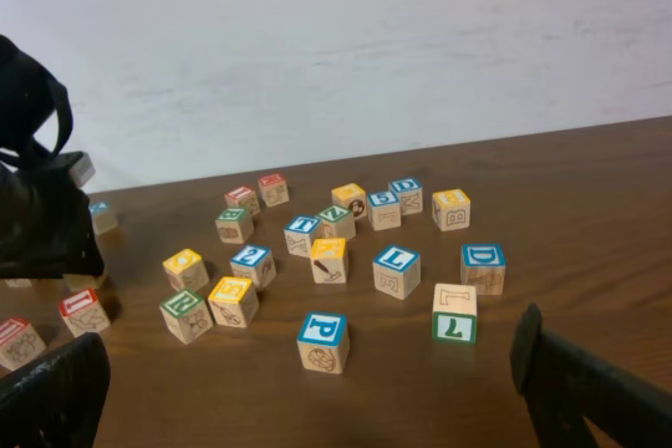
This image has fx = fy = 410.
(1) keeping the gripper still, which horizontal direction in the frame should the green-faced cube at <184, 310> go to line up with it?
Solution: right
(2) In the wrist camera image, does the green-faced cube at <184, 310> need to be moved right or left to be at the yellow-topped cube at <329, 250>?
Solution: right
